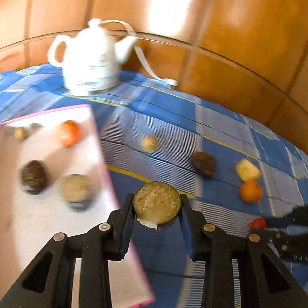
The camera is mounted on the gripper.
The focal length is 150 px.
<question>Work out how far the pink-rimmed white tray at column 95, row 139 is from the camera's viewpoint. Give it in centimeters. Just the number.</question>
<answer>19.4</answer>
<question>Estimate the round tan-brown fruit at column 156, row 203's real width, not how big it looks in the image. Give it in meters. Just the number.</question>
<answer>0.032</answer>
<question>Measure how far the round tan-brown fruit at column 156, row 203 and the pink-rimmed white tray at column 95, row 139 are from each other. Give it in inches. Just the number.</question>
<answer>5.4</answer>
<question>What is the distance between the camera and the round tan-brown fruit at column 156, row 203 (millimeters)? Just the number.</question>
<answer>99</answer>
